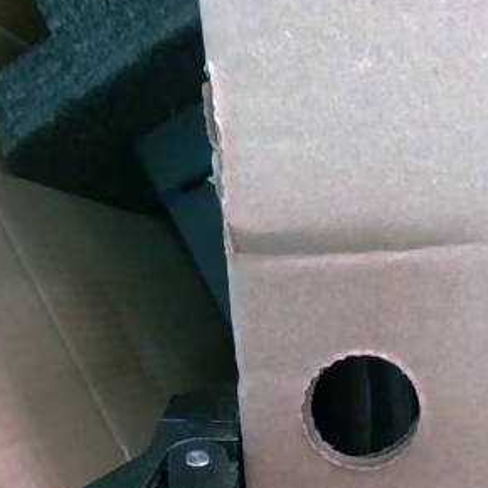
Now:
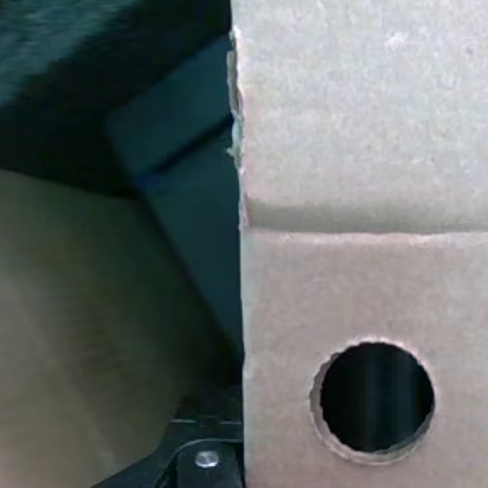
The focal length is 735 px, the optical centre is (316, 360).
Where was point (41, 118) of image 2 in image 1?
[80, 137]
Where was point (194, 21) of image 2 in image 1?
hidden
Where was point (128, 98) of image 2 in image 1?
[160, 121]
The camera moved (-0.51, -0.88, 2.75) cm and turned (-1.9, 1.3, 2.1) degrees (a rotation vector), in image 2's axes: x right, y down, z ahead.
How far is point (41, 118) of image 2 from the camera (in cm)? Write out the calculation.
In image 1: (80, 137)
Lens distortion: small
Corrected for the turn = (80, 137) rotated by (1.9, -1.3, -2.1) degrees = (50, 118)
Parallax in x = 50 − 41 = 9 px, too small to triangulate
Depth ≈ 38.9 cm
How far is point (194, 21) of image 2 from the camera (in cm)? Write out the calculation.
In image 1: hidden, so can't triangulate
Depth ≈ 38.0 cm
